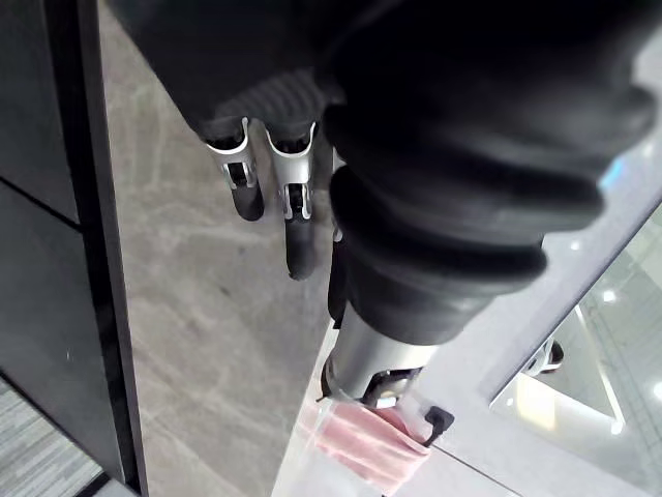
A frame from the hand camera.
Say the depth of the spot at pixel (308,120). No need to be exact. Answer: 8 cm
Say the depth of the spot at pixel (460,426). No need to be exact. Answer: 77 cm
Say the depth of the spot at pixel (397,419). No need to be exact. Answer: 79 cm
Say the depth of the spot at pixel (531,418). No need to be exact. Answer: 68 cm
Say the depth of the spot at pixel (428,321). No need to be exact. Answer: 8 cm
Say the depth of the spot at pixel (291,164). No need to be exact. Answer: 12 cm
